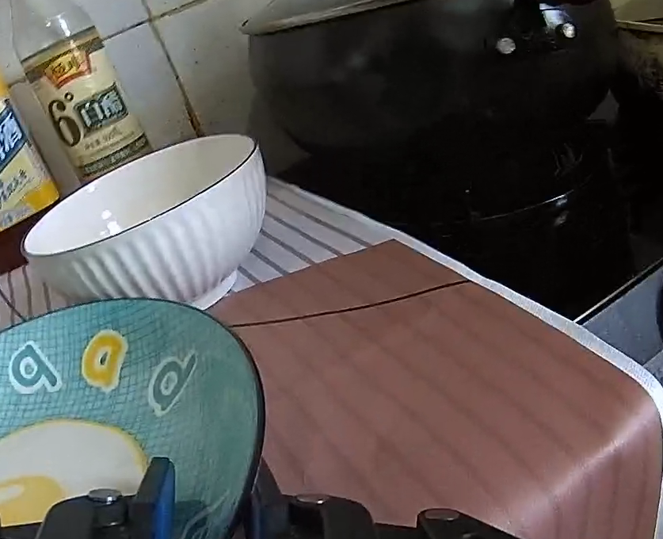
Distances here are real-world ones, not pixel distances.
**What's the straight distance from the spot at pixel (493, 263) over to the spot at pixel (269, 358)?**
About 15.4 centimetres

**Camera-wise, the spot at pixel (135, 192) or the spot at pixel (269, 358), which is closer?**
The spot at pixel (269, 358)

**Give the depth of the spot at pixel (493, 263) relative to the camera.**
About 32.5 centimetres

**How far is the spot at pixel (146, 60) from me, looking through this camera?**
About 47.4 centimetres

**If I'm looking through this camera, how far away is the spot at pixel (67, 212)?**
About 28.8 centimetres

